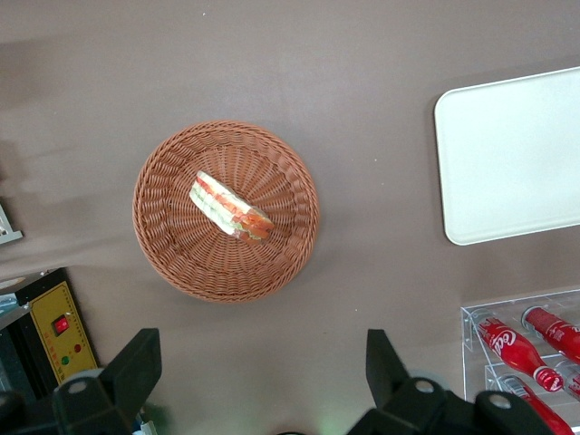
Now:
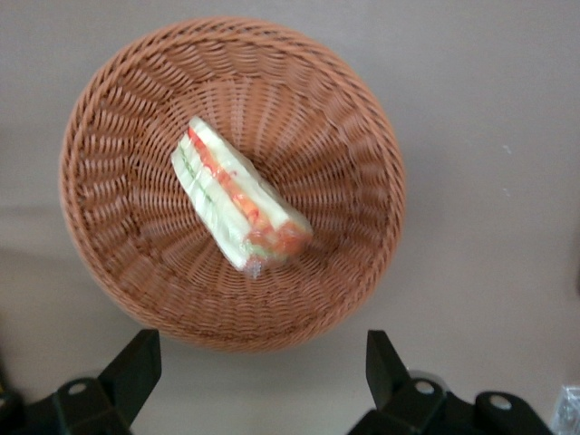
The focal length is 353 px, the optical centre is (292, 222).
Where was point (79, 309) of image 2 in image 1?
[141, 300]
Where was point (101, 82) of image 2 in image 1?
[151, 161]
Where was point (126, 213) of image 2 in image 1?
[166, 231]
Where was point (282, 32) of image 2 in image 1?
[236, 123]
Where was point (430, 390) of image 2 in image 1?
on the gripper
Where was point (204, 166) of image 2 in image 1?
[207, 194]
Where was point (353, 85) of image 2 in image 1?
[276, 142]
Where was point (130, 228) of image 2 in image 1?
[170, 240]
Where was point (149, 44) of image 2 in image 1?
[173, 139]
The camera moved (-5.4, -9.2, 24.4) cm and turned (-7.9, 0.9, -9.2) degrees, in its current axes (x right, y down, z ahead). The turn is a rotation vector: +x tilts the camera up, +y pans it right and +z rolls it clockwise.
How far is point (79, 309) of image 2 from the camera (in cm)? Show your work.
In image 1: (141, 300)
Lens distortion: small
With the camera's turn undone = (141, 300) rotated by (7.9, -0.9, 9.2) degrees = (130, 226)
Disparity in y = 226 − 309 = -83 px
Pixels from centre = 226 − 222 = 4 px
Depth = (focal length × move down − pixels from centre × move ahead) ÷ disparity = (353 × (-9.2) − 4 × 24.4) ÷ (-83) = (-3247.6 − 97.6) ÷ (-83) = -3345.2 ÷ (-83) = 40.3 cm
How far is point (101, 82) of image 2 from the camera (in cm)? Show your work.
In image 1: (151, 161)
Lens distortion: small
With the camera's turn undone = (151, 161) rotated by (7.9, -0.9, 9.2) degrees = (155, 85)
Disparity in x = 155 − 101 = 54 px
Pixels from centre = 155 − 292 = -137 px
Depth = (focal length × move right − pixels from centre × move ahead) ÷ disparity = (353 × (-5.4) − (-137) × 24.4) ÷ 54 = (-1906.2 − (-3342.8)) ÷ 54 = 1436.6 ÷ 54 = 26.6 cm
